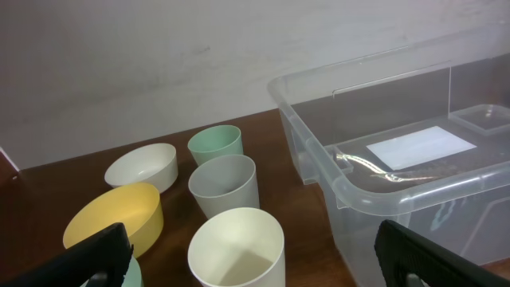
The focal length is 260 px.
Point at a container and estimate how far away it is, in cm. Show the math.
Location: (128, 206)
Endpoints: (78, 212), (163, 222)
Span in the image = √((163 − 78)² + (222 − 212)²) = 86 px
Real span ≈ 11.5 cm
Depth = focal length × real span / span in the image = 260 × 11.5 / 86 = 34.8 cm
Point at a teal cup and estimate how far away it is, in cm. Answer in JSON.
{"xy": [217, 142], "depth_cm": 40.0}
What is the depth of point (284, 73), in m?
0.596
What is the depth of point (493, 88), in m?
0.416
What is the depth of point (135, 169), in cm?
46.7
